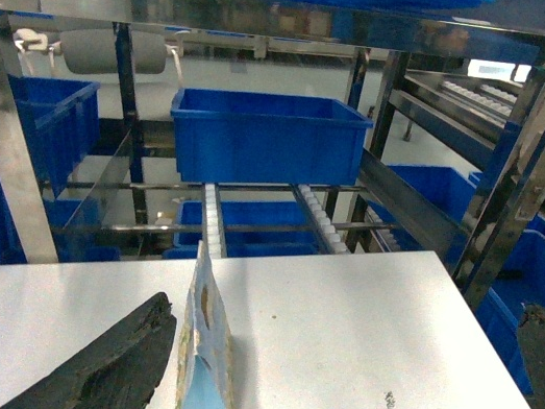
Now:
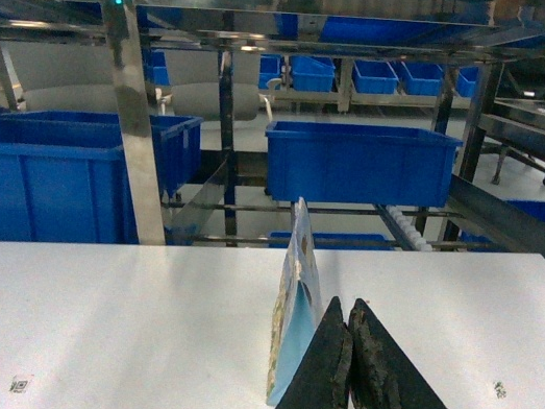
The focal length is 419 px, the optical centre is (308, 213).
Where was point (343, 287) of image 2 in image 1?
[251, 302]
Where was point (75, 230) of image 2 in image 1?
out of view
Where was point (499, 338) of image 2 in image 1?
[393, 346]
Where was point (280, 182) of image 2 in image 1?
[189, 163]
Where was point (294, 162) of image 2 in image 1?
[203, 142]
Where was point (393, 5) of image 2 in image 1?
[297, 25]
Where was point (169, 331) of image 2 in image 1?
hidden
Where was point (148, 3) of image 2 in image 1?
[7, 6]
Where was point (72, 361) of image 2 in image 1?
out of view
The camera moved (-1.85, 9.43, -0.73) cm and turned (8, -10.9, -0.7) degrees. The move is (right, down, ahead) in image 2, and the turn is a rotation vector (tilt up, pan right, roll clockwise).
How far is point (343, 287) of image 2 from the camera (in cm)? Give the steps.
Match in image 1: (251, 302)
Lens distortion: small
With the camera's turn undone = (251, 302) rotated by (-8, 10.9, 0.7) degrees = (329, 364)
Shift in y = 364 - 287 = 77 px
Pixels from centre = 364 - 213 = 151 px
Depth = (focal length * move down - pixels from centre * move ahead) / shift = (419 * 9.43 - 151 * (-0.73)) / 77 = (3951.17 - (-110.23)) / 77 = 4061.4 / 77 = 52.7 cm
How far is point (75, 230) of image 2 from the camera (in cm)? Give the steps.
Match in image 1: out of view, so can't triangulate
Depth ≈ 65.1 cm
